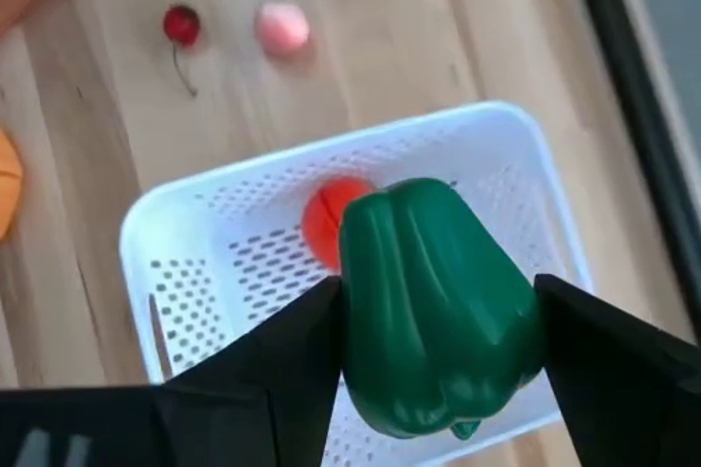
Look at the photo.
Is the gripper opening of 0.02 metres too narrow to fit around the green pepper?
yep
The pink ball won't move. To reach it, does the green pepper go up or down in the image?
up
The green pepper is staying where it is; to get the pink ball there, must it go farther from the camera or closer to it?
closer
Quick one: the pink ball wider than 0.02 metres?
yep
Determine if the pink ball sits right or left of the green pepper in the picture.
left
